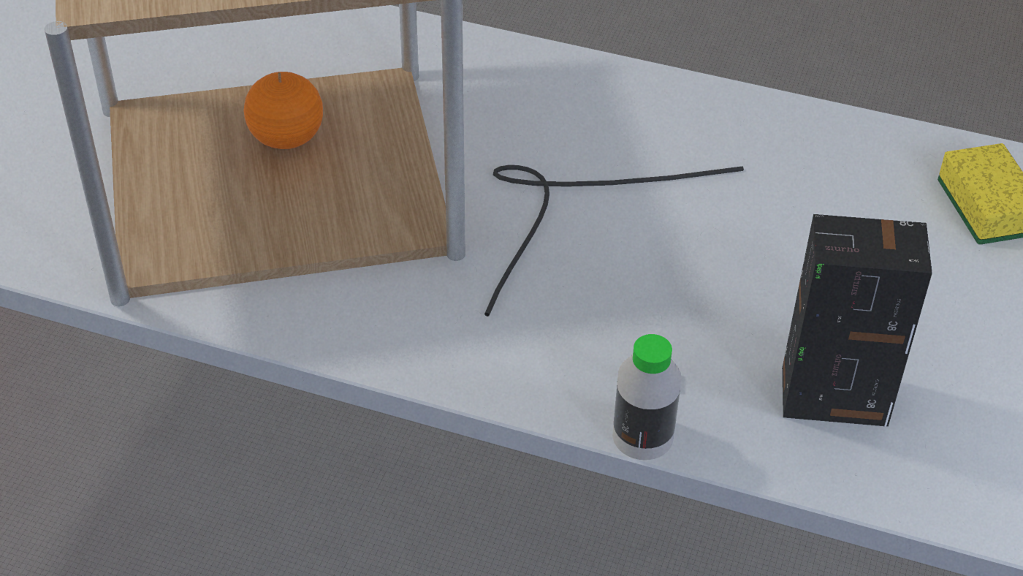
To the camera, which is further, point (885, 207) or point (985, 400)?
point (885, 207)

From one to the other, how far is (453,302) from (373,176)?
0.172 metres

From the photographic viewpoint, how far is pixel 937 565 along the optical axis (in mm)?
1256

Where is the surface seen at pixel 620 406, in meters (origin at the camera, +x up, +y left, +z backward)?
(-0.094, -0.087, -1.265)

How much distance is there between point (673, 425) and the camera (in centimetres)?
128.2

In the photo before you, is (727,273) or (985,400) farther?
(727,273)

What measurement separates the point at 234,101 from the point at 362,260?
259mm

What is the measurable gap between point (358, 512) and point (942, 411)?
1.083 m

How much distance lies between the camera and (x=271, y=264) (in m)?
1.426

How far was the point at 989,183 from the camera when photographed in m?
1.479

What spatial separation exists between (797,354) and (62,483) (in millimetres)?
1330

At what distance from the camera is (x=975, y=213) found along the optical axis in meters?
1.468

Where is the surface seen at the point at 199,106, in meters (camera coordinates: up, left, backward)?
(0.180, 0.309, -1.580)

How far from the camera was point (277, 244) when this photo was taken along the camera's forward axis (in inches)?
56.88

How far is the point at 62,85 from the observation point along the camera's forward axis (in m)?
1.229

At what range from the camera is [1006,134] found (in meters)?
2.812

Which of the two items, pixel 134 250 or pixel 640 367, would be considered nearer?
pixel 640 367
